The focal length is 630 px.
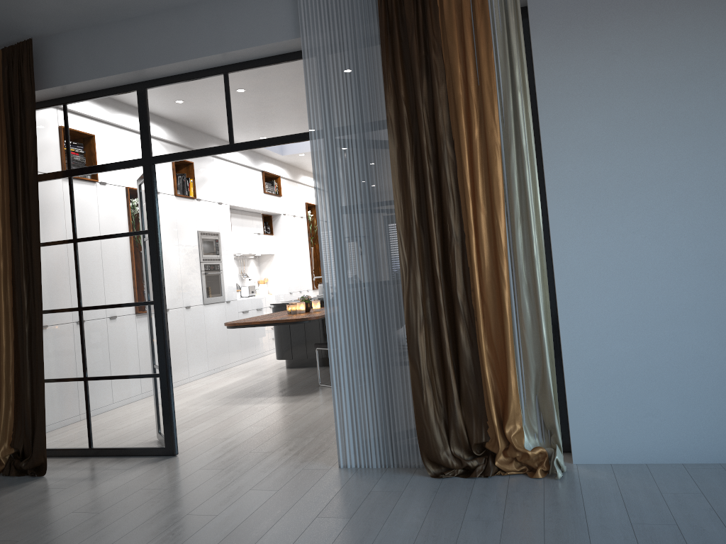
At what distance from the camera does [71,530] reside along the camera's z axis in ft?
10.5

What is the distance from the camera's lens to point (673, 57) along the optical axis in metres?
3.40

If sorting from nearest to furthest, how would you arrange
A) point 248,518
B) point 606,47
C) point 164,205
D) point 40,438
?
1. point 248,518
2. point 606,47
3. point 40,438
4. point 164,205

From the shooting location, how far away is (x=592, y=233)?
3511 mm

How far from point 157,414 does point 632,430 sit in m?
3.15

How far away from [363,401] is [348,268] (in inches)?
32.0

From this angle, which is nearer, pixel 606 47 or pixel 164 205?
pixel 606 47

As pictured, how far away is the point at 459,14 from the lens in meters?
3.66

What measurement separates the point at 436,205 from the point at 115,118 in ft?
8.34

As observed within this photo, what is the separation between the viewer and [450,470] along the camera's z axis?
3.49m

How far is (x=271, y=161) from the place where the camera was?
11028 millimetres

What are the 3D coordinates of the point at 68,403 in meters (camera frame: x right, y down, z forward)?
(-2.21, 1.11, 4.73)

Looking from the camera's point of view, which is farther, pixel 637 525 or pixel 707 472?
pixel 707 472

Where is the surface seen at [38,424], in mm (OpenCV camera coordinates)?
(-2193, 1145, 4250)

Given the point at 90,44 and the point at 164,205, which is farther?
the point at 164,205

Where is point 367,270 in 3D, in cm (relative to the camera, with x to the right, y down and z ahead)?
(3, 9, 384)

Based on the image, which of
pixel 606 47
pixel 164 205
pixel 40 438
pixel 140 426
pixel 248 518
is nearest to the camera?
pixel 248 518

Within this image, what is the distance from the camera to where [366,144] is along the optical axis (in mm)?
3818

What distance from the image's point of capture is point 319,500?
3315 mm

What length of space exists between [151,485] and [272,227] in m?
7.82

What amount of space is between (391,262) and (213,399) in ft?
12.0

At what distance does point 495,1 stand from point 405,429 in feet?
8.37

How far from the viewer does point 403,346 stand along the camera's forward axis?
12.3ft
